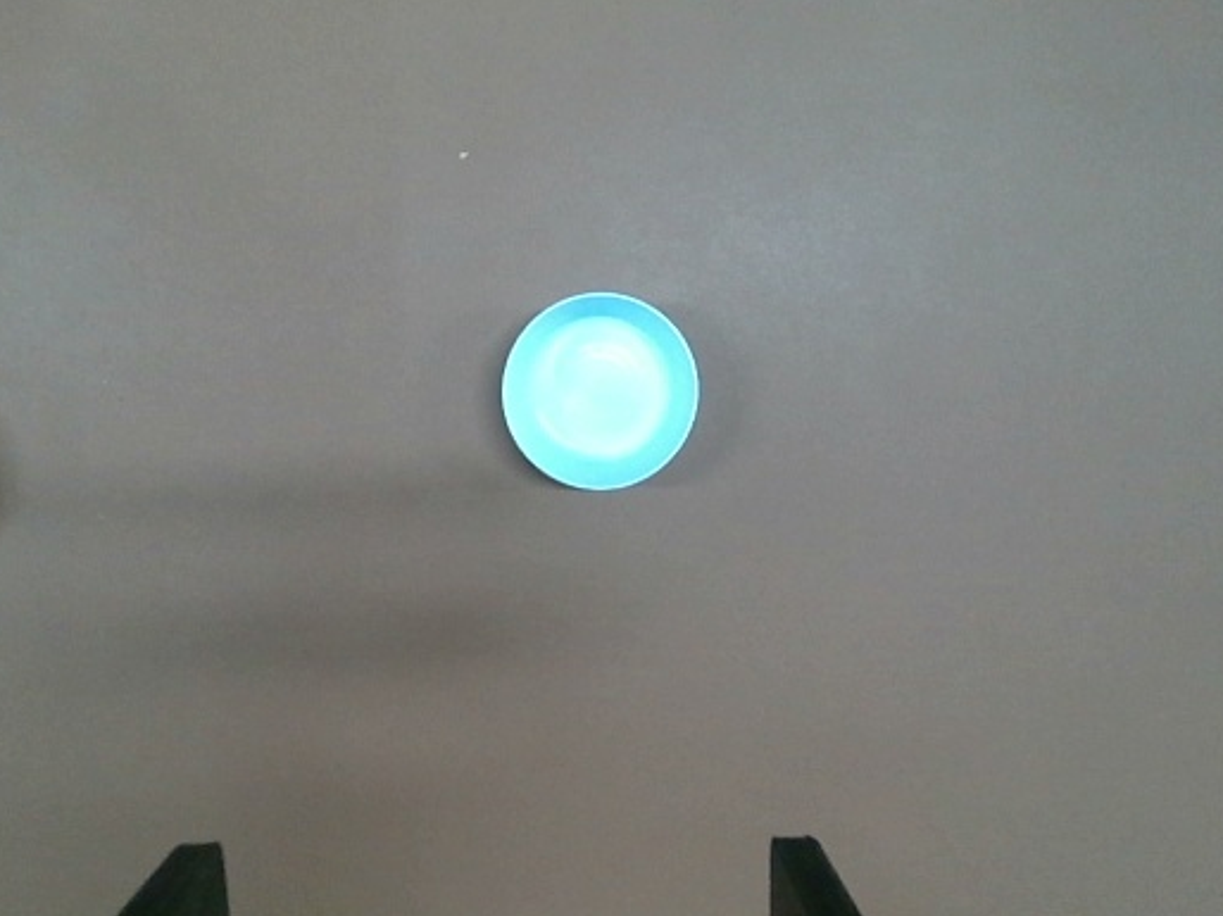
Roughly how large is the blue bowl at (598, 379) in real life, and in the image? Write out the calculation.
Real size ≈ 12.1 cm
Edges: (600, 293), (600, 488)
Size in pixels = 488 - 293 = 195 px
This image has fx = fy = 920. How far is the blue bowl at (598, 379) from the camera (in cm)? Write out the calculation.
Depth = focal length × real size / size in pixels = 920 × 12.1 / 195 = 57.1 cm
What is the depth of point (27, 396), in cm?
61.5
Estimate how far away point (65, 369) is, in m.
0.612
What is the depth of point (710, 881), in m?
0.664
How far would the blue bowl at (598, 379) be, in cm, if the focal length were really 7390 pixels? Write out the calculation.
Depth = focal length × real size / size in pixels = 7390 × 12.1 / 195 = 458.6 cm
